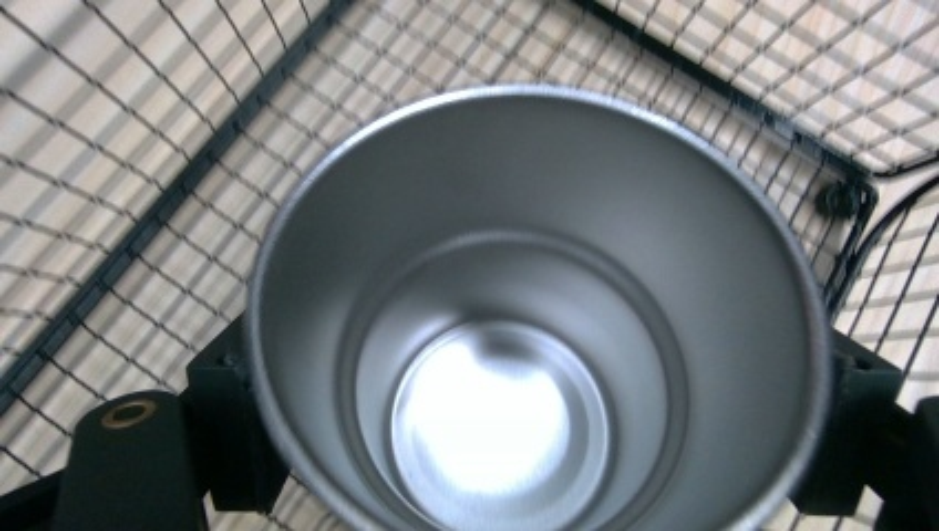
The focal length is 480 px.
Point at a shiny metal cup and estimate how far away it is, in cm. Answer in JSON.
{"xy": [539, 328], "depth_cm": 10.7}
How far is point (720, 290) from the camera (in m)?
0.074
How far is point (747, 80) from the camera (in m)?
0.187
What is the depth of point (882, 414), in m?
0.064
